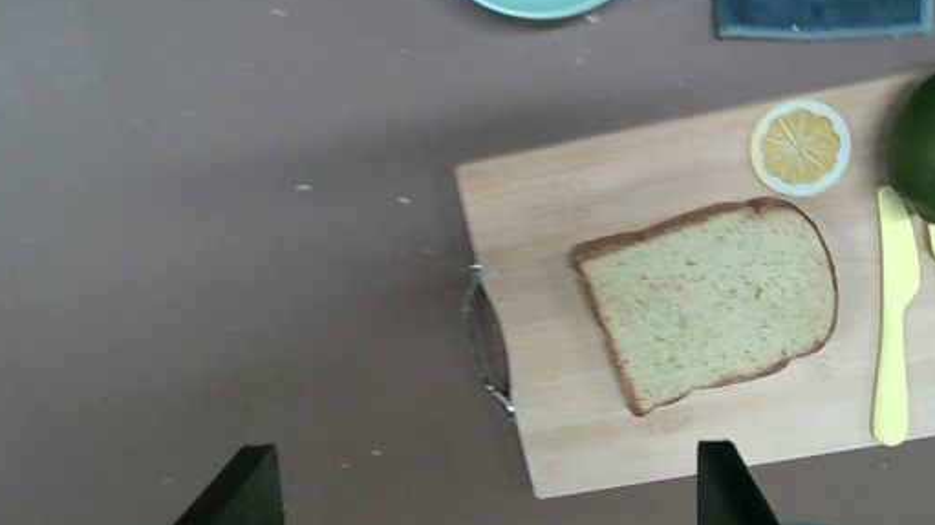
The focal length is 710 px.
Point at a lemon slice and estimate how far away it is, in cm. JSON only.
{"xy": [802, 145], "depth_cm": 41.9}
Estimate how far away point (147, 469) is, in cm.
50.7
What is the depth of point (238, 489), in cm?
12.9
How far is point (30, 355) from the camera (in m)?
0.49
